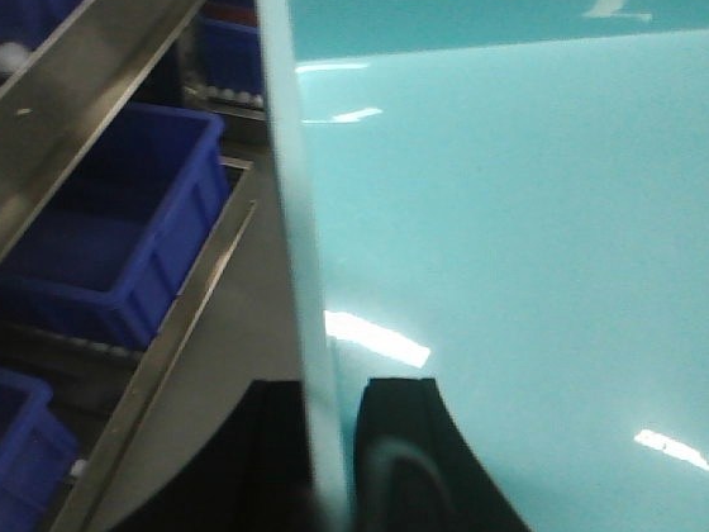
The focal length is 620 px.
distance from the spot at (572,89) to the pale blue-green bin seen at (526,245)?
Options: 0.064 metres | 0.090 metres
0.064 metres
depth from camera for the pale blue-green bin seen at (526,245)
Options: 0.198 metres | 0.091 metres
0.198 metres
The spot at (143,151) is it farther from camera than the spot at (507,3)?
Options: No | Yes
Yes
Estimate the distance between the camera and the spot at (684,417).
Options: 0.523 metres | 0.180 metres | 0.307 metres | 0.106 metres
0.180 metres
From where the camera sits, does the spot at (48,308) lie nearer than the spot at (485,190)?
Options: No | Yes
No
